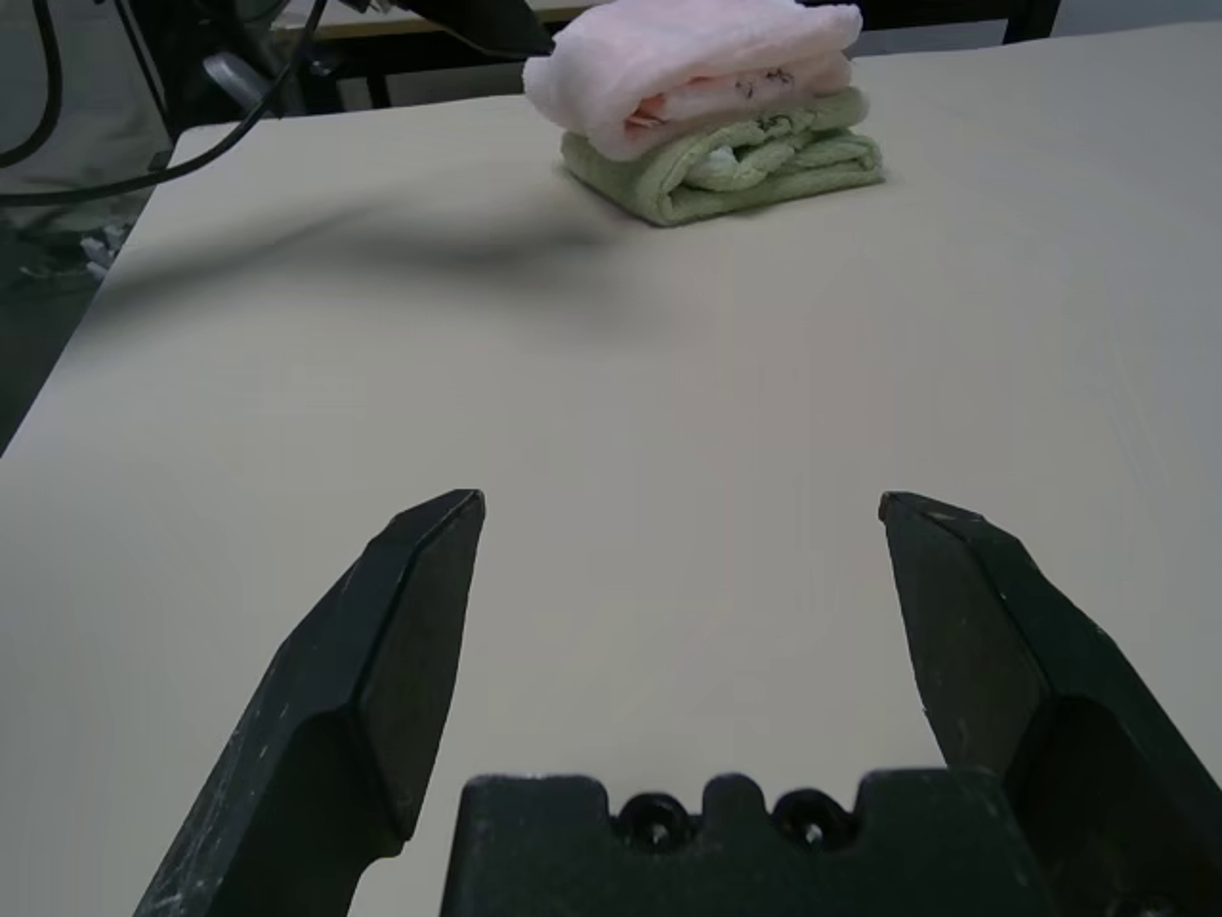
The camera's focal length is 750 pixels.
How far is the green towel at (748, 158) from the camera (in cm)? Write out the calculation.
True size ≈ 18.2 cm
Edge pixels: (588, 185), (871, 139)
Size in pixels = √((871 − 588)² + (185 − 139)²) = 287 px
Distance from the camera = focal length × true size ÷ size in pixels = 750 × 18.2 ÷ 287 = 47.6 cm
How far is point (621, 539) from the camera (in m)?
0.240
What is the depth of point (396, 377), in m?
0.314
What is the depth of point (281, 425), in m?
0.290
